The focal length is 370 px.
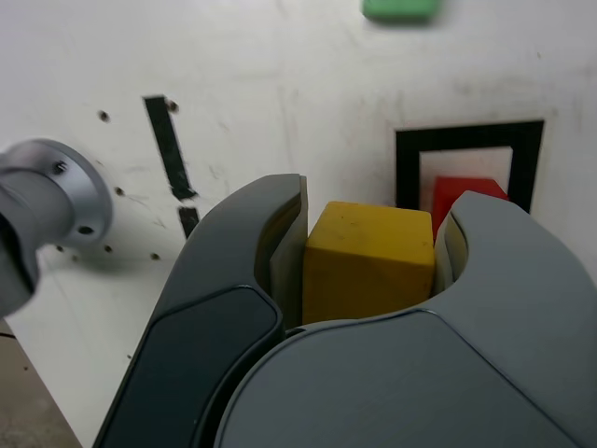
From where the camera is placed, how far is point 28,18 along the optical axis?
27.5 centimetres

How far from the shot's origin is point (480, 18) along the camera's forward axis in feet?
0.719

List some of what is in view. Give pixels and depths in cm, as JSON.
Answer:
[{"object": "red cube", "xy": [451, 189], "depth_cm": 25.3}]

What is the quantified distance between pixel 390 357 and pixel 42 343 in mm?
543

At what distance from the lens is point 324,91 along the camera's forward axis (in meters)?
0.258

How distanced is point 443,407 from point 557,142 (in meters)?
0.258

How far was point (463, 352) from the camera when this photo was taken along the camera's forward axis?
6.0 cm

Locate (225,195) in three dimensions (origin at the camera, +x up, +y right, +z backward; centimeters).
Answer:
(2.5, -6.1, -31.4)

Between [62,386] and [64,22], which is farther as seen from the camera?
[62,386]

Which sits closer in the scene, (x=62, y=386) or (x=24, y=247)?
(x=24, y=247)

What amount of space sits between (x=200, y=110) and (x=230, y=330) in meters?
0.246

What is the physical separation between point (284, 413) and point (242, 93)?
0.252m

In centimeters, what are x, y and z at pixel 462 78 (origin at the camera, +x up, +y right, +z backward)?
(9.5, 10.9, -23.7)

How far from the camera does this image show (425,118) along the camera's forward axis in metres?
0.252

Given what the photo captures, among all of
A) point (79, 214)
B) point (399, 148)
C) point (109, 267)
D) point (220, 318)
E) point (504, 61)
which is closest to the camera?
point (220, 318)

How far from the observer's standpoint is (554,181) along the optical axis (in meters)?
0.254

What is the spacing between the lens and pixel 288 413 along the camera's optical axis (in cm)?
5.5

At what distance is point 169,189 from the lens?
0.322 metres
